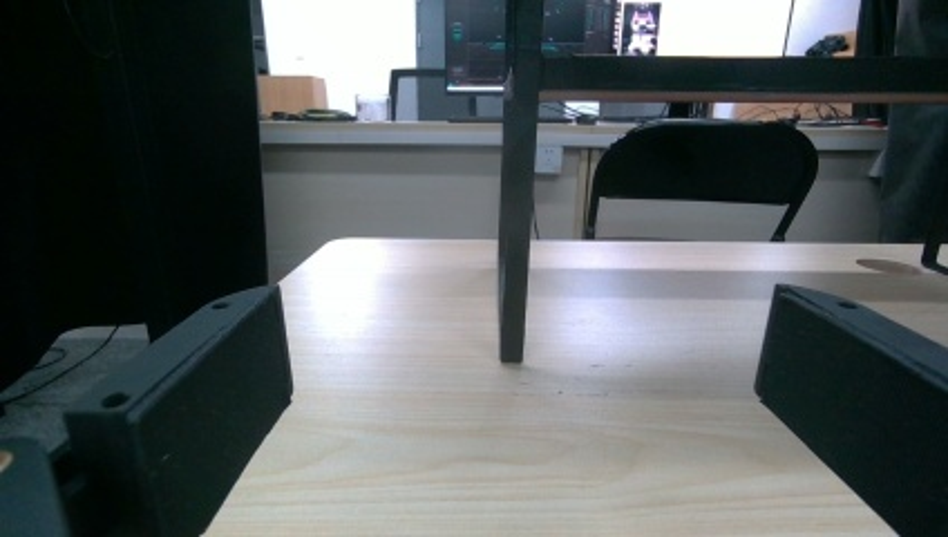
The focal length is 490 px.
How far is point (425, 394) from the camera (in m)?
0.24
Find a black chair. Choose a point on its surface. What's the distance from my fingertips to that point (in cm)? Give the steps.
Where the fingertips would meet: at (518, 296), depth ~ 11.2 cm
Black chair: at (700, 177), depth ~ 96.8 cm
Ahead = object depth - fingertip depth = 96.8 - 11.2 = 85.6 cm
Right of the fingertips ~ 44.8 cm
Down from the fingertips ~ -18.7 cm
Total distance = sqrt(ahead**2 + right**2 + down**2) = sqrt(85.6**2 + 44.8**2 + (-18.7)**2) = 98.4 cm
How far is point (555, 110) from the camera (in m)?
1.78
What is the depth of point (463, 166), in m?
1.49
